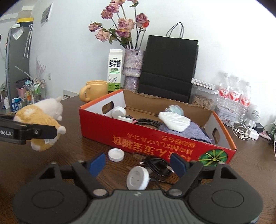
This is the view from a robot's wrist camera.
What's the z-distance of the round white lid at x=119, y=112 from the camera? 358 mm
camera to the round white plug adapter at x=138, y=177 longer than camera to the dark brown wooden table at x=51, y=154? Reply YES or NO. NO
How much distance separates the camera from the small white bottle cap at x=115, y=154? 237 mm
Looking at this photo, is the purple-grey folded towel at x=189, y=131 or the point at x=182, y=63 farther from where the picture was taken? The point at x=182, y=63
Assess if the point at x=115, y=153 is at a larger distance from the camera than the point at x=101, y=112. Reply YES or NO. NO
